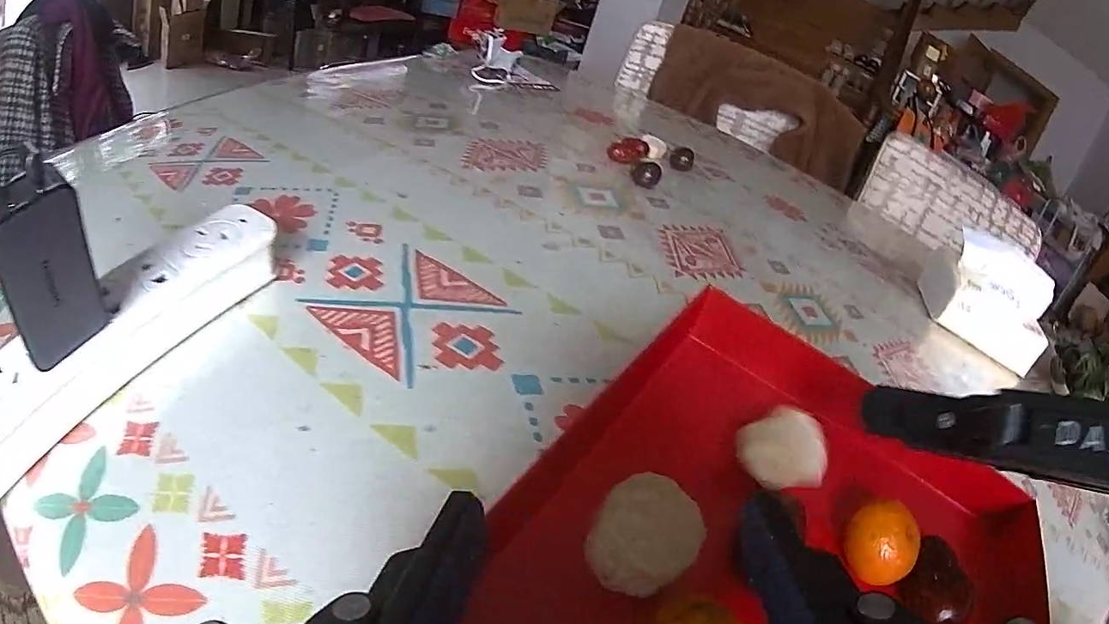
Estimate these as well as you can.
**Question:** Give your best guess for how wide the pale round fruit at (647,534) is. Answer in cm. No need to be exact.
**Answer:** It measures about 3 cm.

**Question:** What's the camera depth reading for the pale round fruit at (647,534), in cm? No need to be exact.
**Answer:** 15 cm from the camera.

